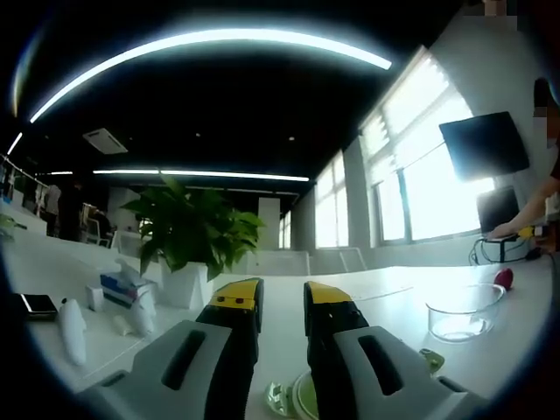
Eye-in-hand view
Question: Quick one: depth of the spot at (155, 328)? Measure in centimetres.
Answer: 20.5 centimetres

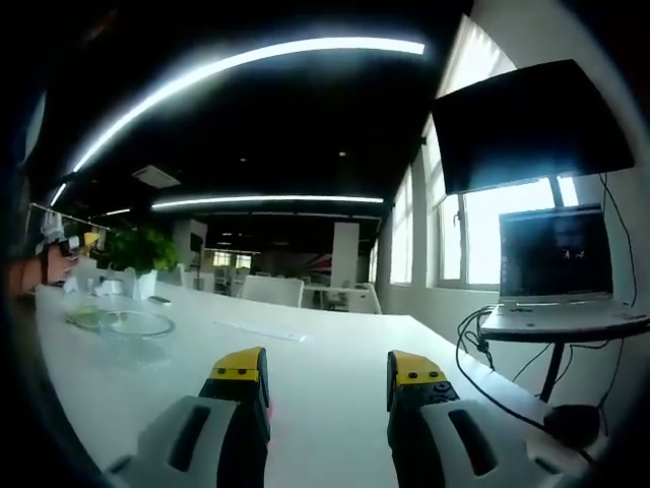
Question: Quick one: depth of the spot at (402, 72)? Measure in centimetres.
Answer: 147.4 centimetres

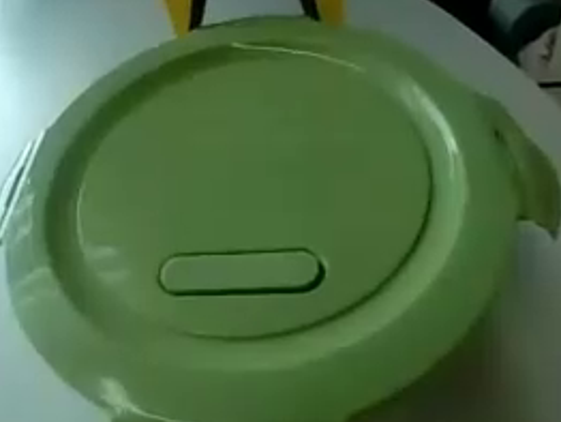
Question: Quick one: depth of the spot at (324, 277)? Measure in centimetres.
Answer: 11.6 centimetres

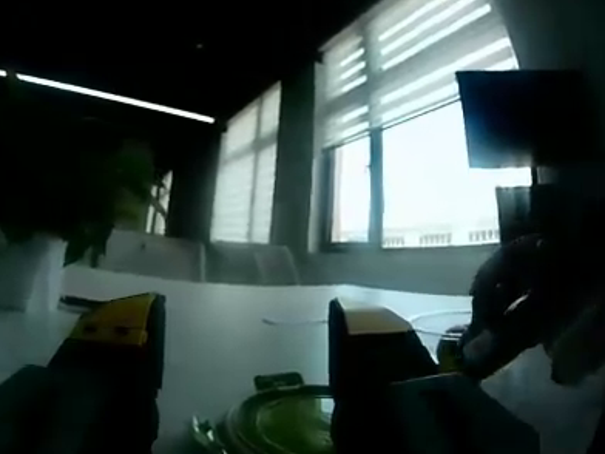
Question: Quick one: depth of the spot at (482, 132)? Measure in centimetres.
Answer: 98.0 centimetres

